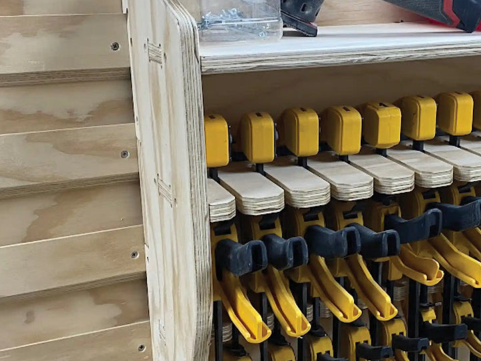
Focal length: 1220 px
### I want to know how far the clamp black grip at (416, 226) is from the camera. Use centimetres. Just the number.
146

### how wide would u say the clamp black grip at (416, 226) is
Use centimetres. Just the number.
3

